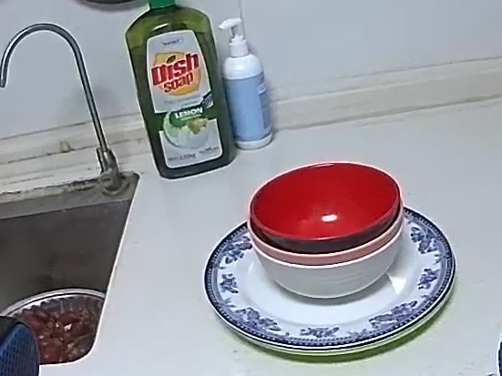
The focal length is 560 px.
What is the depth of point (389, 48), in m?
0.782
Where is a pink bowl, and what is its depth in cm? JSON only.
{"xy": [389, 235], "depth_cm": 39.8}
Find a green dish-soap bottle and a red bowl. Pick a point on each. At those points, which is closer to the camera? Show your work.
Green dish-soap bottle: at (171, 42), depth ≈ 64.0 cm
Red bowl: at (318, 206), depth ≈ 46.6 cm
Comparison: 46.6 < 64.0
Answer: red bowl
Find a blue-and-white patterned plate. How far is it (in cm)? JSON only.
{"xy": [282, 321], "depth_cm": 40.9}
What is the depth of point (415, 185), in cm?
60.6
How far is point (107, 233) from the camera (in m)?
0.733
